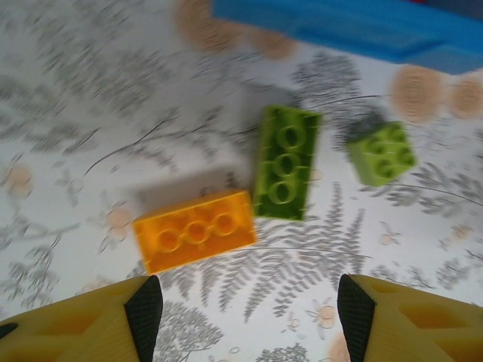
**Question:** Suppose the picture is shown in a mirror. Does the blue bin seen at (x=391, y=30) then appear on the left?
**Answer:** yes

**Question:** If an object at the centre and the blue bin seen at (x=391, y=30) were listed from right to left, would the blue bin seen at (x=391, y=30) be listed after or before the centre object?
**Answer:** before

